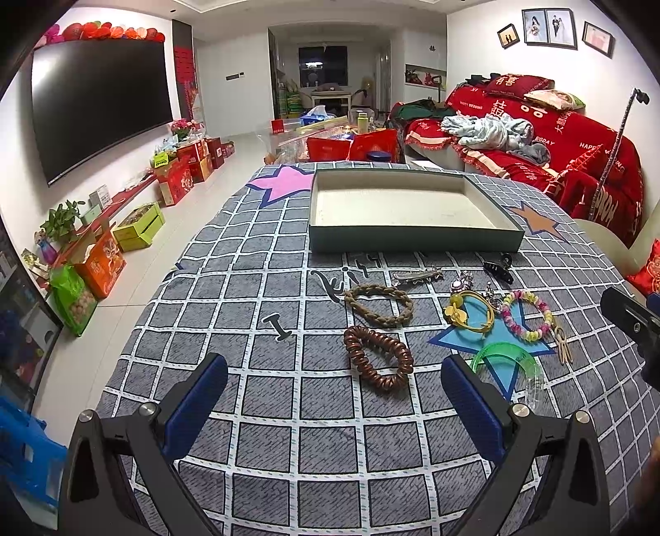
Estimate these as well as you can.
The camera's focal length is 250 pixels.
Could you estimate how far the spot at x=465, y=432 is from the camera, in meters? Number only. 0.138
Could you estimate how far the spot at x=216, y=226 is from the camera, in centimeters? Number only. 35.5
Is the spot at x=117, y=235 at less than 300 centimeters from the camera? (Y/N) Y
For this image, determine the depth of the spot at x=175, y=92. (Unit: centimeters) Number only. 206.7
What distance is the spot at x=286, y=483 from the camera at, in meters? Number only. 0.120
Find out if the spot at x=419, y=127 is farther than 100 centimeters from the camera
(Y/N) Y
